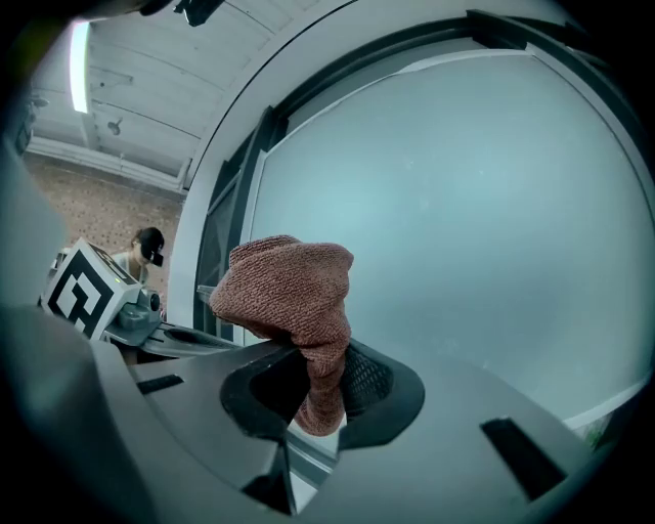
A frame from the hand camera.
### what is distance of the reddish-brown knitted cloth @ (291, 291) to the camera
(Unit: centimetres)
approx. 7.3cm

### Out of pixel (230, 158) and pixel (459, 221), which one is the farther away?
pixel (230, 158)

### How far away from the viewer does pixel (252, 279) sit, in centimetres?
approx. 7.1cm

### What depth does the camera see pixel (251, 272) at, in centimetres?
approx. 7.1cm

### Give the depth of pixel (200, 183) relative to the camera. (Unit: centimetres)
approx. 133.3cm

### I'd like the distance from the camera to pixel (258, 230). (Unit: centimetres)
approx. 74.3cm

